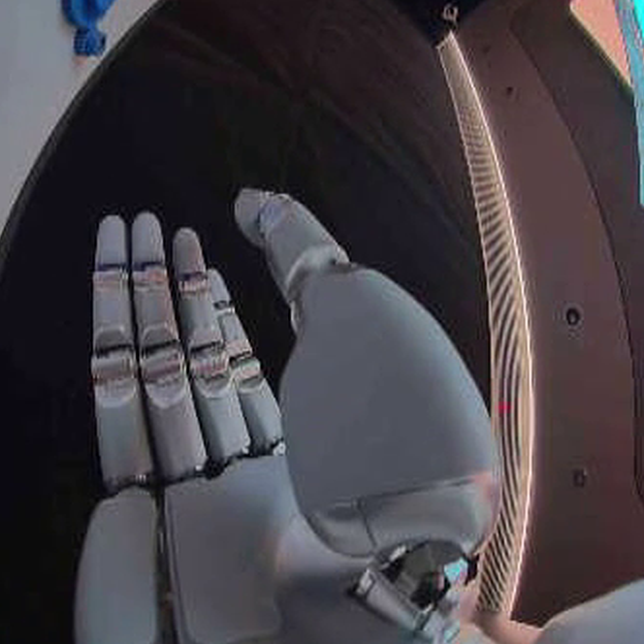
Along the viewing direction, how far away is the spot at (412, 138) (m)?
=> It's roughly 1.22 metres from the lens.
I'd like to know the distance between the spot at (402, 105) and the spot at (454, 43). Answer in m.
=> Roughly 1.86 metres.
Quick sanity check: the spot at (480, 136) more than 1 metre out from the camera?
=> yep
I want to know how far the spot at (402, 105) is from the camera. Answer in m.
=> Maybe 1.24 metres.
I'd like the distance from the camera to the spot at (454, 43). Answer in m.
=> Approximately 1.99 metres.
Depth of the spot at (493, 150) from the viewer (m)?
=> It's 1.71 metres away.
